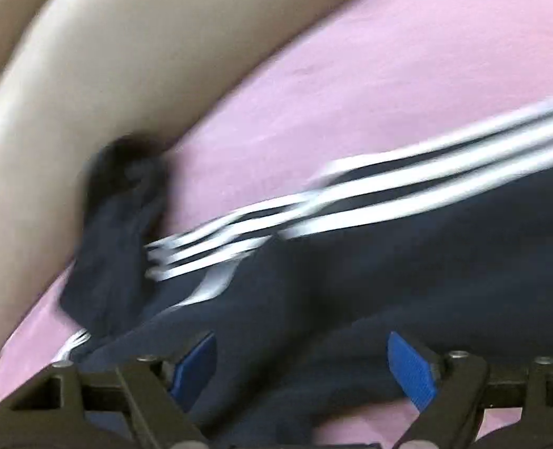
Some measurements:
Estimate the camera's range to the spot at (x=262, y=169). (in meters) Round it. 0.35 m
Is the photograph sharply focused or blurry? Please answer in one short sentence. The photograph is rather blurry.
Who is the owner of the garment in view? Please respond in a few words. The photo cannot tell.
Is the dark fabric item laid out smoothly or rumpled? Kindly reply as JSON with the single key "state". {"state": "rumpled"}
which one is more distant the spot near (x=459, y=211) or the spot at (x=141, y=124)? The spot at (x=141, y=124)
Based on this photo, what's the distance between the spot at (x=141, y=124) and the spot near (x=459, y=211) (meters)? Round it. 0.52 m
